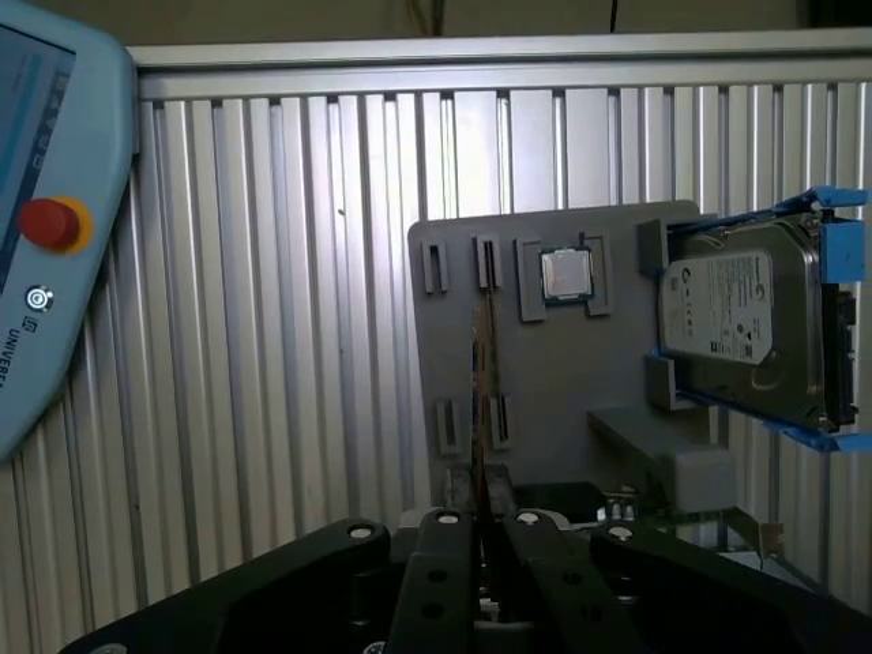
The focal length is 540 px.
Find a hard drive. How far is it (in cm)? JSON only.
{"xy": [755, 330], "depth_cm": 27.4}
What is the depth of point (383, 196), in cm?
37.4
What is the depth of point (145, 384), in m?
0.380
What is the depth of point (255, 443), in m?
0.387
